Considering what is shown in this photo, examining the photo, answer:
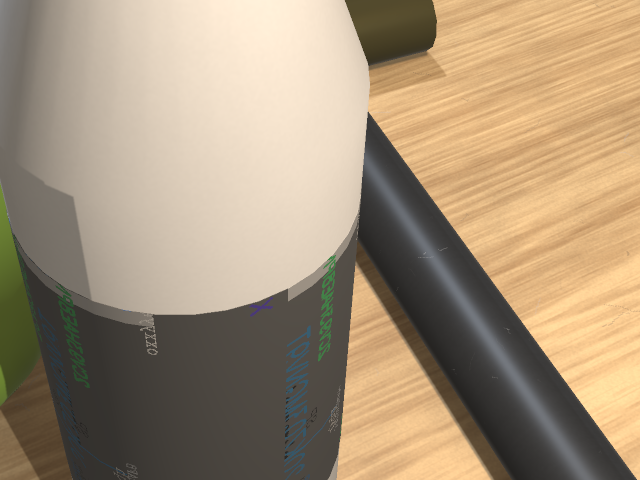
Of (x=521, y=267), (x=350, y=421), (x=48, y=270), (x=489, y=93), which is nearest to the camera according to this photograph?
(x=48, y=270)

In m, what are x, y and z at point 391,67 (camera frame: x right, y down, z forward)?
(0.026, -0.062, 0.399)

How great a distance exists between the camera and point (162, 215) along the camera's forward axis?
0.154 m

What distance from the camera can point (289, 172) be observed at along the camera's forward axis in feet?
0.515

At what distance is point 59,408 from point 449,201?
174 millimetres

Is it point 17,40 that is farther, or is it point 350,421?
point 350,421

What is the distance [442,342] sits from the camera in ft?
0.955

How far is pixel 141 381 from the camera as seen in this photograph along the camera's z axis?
18.3cm

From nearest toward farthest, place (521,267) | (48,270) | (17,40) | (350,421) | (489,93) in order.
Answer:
(17,40) → (48,270) → (350,421) → (521,267) → (489,93)

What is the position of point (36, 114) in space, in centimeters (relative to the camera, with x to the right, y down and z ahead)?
(-3.9, -1.7, 15.3)

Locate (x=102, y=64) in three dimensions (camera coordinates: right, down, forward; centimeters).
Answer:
(-2.8, -2.3, 14.5)

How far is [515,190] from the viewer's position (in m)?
0.357

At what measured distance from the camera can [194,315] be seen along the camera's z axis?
170 millimetres

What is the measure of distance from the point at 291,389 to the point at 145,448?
28 millimetres

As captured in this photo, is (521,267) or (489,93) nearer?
(521,267)

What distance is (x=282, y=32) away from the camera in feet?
0.488

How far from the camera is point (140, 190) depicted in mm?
152

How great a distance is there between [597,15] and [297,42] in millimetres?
301

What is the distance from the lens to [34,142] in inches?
6.09

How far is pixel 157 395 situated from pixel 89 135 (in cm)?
5.4

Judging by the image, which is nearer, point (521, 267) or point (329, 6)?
point (329, 6)

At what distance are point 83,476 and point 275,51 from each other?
11.1 centimetres

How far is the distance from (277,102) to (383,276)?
168mm
